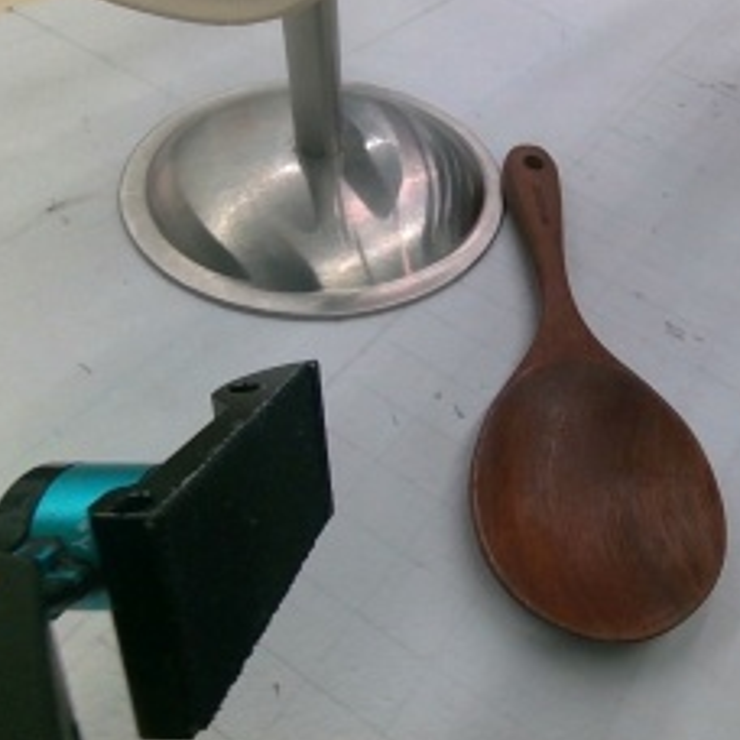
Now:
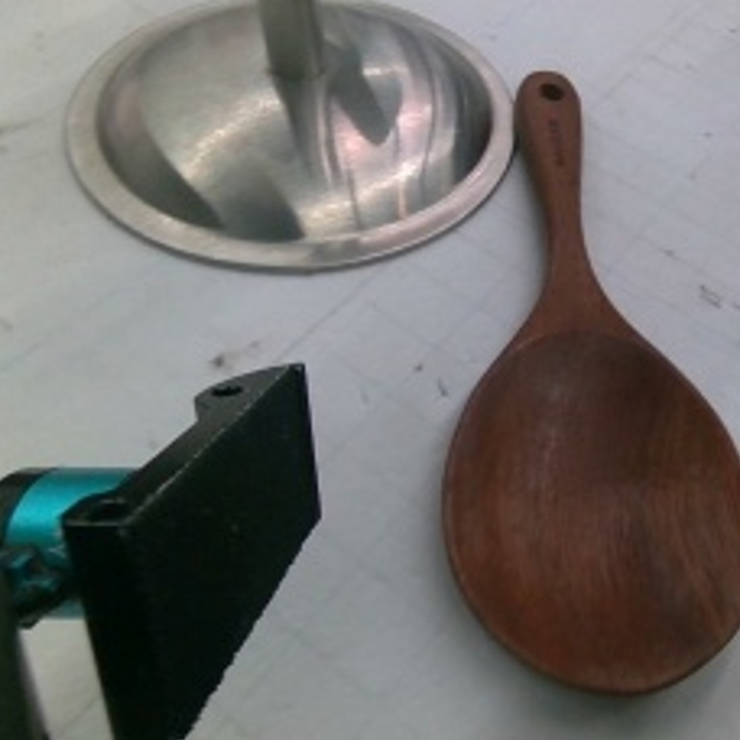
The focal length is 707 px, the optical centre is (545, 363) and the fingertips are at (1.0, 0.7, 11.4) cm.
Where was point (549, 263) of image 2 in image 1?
[542, 306]
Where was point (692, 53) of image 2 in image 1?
[649, 126]
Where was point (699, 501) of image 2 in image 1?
[676, 494]
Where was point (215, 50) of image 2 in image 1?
[242, 131]
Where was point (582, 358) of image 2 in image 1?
[574, 383]
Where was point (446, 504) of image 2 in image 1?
[472, 502]
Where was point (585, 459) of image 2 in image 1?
[582, 464]
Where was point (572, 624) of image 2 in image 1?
[581, 592]
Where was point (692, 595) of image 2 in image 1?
[675, 567]
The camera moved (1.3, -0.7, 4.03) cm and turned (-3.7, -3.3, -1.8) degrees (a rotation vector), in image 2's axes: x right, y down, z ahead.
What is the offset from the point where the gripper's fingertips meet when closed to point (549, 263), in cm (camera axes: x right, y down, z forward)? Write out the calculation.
Same point in image 1: (542, 306)
Lens distortion: small
Corrected for the turn = (542, 306) rotated by (3.7, 3.3, 1.8) degrees = (585, 260)
Parallax in x = 585 - 549 = 36 px
Pixels from centre = 585 - 545 = 40 px
Depth = (focal length × move right - pixels from centre × move ahead) / parallax = (707 × 1.3 - 40 × 4.03) / 36 = (919.1 - 161.2) / 36 = 757.9 / 36 = 21.1 cm
Right of the camera = (x - centre x) × depth / focal length = (549 - 545) × 21.1 / 707 = 0.1 cm
Down from the camera = (y - centre y) × depth / focal length = (263 - 363) × 21.1 / 707 = -3.0 cm
Offset = (right, down, depth) - fingertips = (0.1, -3.0, 21.1) - (1.0, 0.7, 11.4) = (-0.9, -3.7, 9.7) cm
Between the fingers? no
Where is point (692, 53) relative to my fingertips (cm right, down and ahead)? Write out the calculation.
Same point in image 1: (649, 126)
Lens distortion: small
Corrected for the turn = (649, 126) rotated by (3.7, 3.3, 1.8) degrees = (703, 75)
Parallax in y = 75 - 53 = 22 px
Pixels from centre = 75 - 363 = -288 px
Depth = (focal length × move down - pixels from centre × move ahead) / parallax = (707 × (-0.7) - (-288) × 4.03) / 22 = (-494.9 - (-1160.64)) / 22 = 665.74 / 22 = 30.3 cm
Right of the camera = (x - centre x) × depth / focal length = (692 - 545) × 30.3 / 707 = 6.3 cm
Down from the camera = (y - centre y) × depth / focal length = (53 - 363) × 30.3 / 707 = -13.3 cm
Offset = (right, down, depth) - fingertips = (6.3, -13.3, 30.3) - (1.0, 0.7, 11.4) = (5.3, -14.0, 18.9) cm
Between the fingers? no
